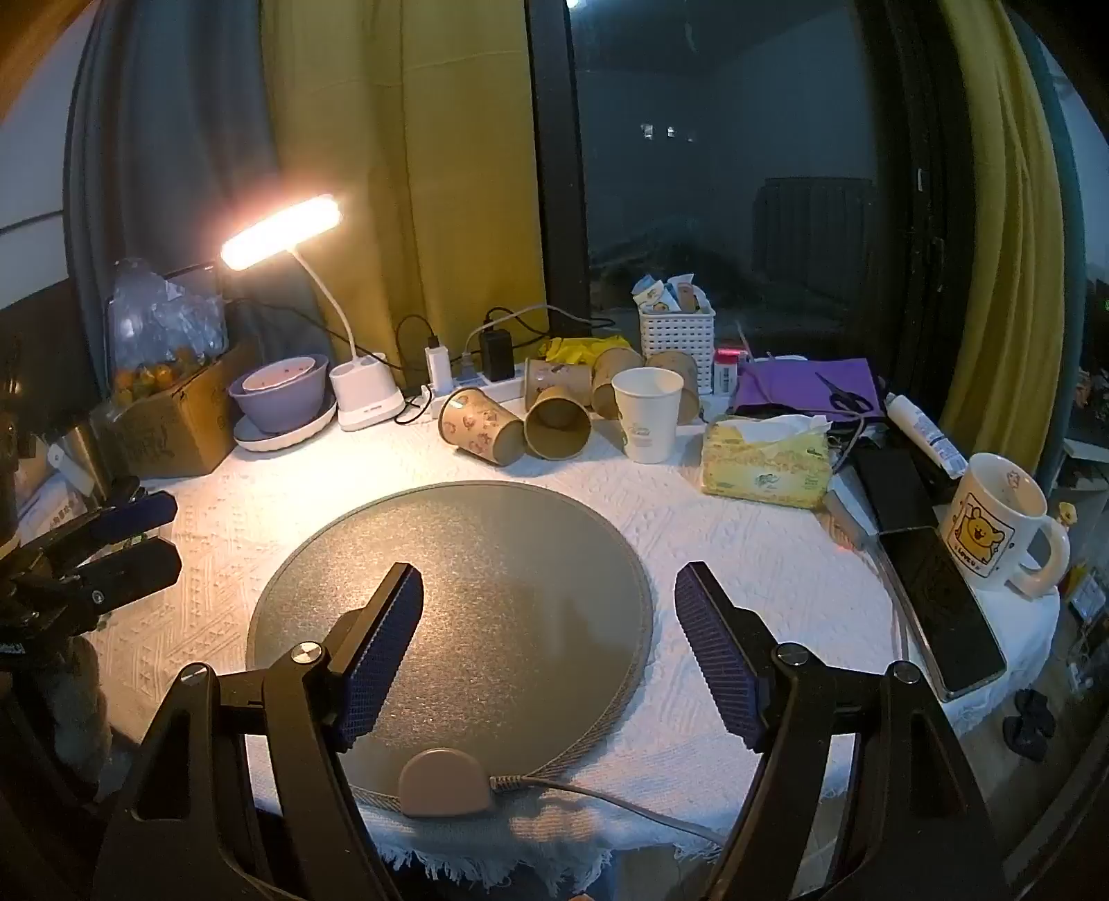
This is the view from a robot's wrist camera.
> Measuring horizontal pixel position from the image's left edge, is the yellow tissue pack nearer to that edge than the lit desk lamp?
A. no
B. yes
A. no
> Suppose the robot spins its wrist half a turn around the camera's viewing axis. Would the yellow tissue pack then appear left or right of the lit desk lamp?
A. left
B. right
A. left
> Trimming the image from the bottom edge upward, which of the white paper cup or the lit desk lamp stays visible longer?
A. the lit desk lamp
B. the white paper cup
A. the lit desk lamp
